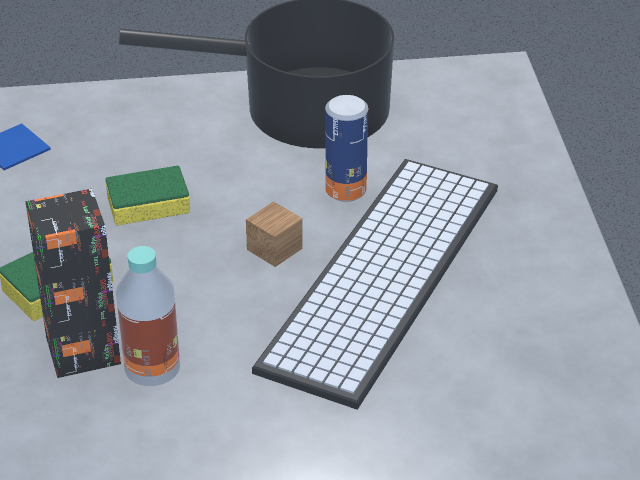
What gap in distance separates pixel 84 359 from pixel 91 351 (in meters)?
0.013

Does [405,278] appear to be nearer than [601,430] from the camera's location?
No

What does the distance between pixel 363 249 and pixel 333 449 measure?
31.7 cm

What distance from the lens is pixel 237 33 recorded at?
3.746 m

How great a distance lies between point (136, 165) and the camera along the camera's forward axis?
2.059 metres

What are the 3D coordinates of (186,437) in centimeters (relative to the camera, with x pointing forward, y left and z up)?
(168.2, 14.4, -21.3)

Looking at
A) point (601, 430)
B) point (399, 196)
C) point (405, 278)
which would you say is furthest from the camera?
point (399, 196)

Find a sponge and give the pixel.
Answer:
(147, 195)

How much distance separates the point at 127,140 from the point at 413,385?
0.591m

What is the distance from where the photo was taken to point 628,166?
3.335 m

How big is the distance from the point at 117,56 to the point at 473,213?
6.166 feet

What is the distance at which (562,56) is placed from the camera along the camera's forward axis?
12.031 ft

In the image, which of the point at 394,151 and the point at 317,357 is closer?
the point at 317,357

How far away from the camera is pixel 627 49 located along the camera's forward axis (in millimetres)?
3690

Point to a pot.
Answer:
(301, 51)

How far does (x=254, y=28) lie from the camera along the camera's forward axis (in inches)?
83.72

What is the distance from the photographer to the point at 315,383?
1725mm

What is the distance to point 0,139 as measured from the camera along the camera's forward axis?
2097 millimetres

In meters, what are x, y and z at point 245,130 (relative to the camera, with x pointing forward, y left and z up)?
(2.120, 0.101, 0.149)
